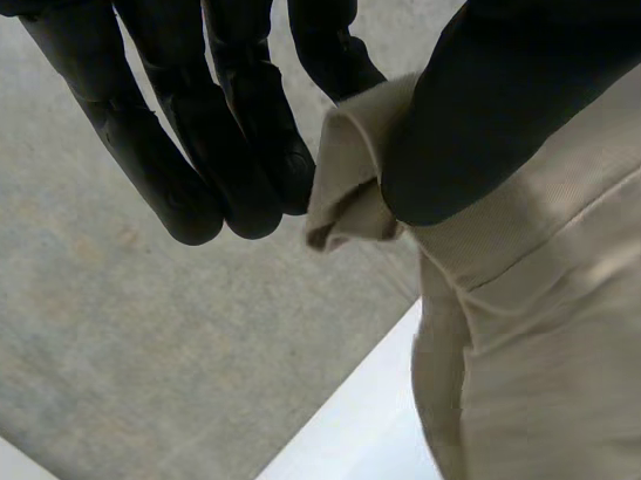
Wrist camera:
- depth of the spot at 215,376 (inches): 27.6
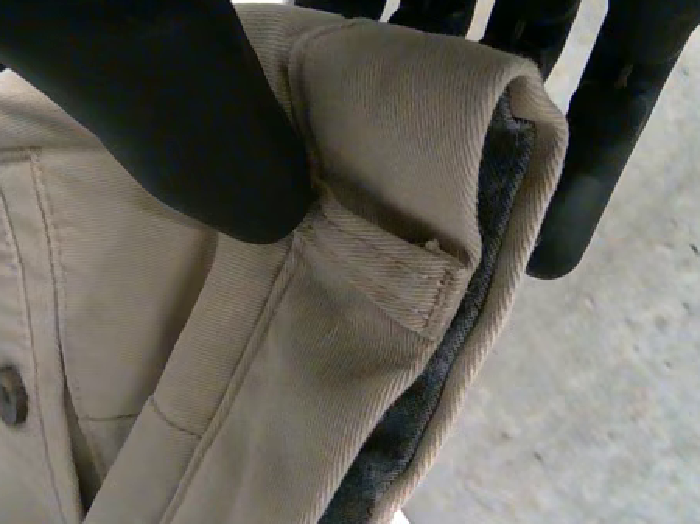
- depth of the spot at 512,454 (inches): 25.8
